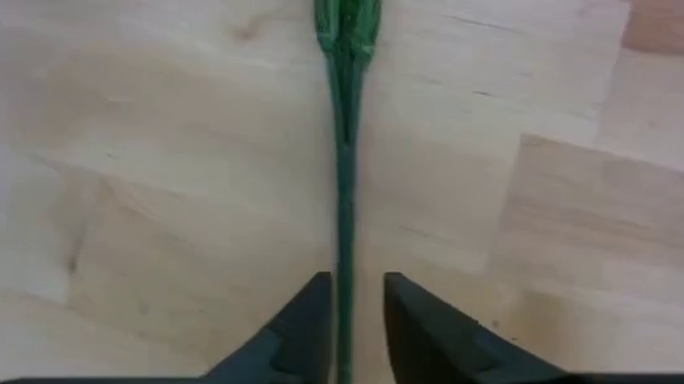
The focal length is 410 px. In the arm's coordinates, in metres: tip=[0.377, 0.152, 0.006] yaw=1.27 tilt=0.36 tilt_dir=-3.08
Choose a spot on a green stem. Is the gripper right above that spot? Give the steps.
Green stem: at (345, 190)
Where the gripper would land: (369, 283)
Error right in the image ≈ -0.007 m
Error up in the image ≈ 0.027 m
Image right, in the arm's axes = (cos(yaw), sin(yaw)) = (cos(1.27), sin(1.27)) = (0.296, 0.955)
Image up, in the arm's axes = (-sin(yaw), cos(yaw)) = (-0.955, 0.296)
Move = error right × image right + error up × image up = -0.007 × (0.296, 0.955) + 0.027 × (-0.955, 0.296) = (-0.028, 0.001) m
Target = tip + move = (0.377, 0.152) + (-0.028, 0.001) = (0.349, 0.153) m
Distance to move = √((-0.028)² + 0.001²) = 0.028 m
Lined up (within 0.02 m)? 0.028 ≥ 0.02, so no
